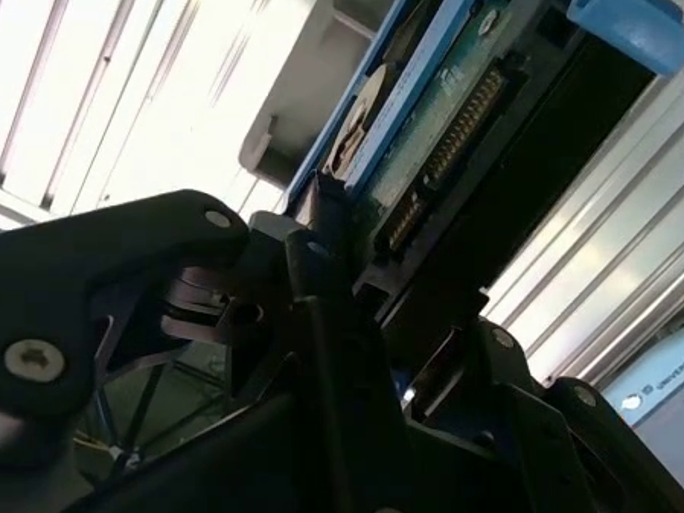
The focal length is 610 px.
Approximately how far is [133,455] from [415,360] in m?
1.272

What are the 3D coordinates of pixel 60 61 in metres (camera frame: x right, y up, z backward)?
(-0.206, 0.143, -0.443)

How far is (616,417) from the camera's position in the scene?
0.382ft

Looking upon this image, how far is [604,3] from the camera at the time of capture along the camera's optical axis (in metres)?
0.096

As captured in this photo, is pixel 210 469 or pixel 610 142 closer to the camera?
pixel 210 469

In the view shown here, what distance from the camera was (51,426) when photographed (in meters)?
0.063

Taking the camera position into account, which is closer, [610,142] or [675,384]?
[610,142]

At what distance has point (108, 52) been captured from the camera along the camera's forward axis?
44.1 centimetres

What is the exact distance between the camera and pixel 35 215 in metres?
0.501

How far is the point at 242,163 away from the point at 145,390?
1.207m

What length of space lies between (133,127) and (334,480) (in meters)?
0.449

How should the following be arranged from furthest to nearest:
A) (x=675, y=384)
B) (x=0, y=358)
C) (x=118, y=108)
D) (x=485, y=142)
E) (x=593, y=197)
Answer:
(x=675, y=384) → (x=593, y=197) → (x=118, y=108) → (x=485, y=142) → (x=0, y=358)

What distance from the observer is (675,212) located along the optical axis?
0.502 m

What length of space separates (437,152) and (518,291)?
0.445 meters

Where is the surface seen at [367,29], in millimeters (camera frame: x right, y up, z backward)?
(17, 145, -391)

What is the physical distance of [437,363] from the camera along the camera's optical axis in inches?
5.09

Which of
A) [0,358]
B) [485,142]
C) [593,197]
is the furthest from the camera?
[593,197]

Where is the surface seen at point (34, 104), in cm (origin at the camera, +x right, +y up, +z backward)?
(-23.4, 11.6, -45.8)

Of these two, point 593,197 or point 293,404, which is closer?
point 293,404

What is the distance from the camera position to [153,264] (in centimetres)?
9.3

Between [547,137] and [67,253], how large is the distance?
3.26 inches

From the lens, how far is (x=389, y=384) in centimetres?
8.6

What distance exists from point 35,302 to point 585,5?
92 millimetres
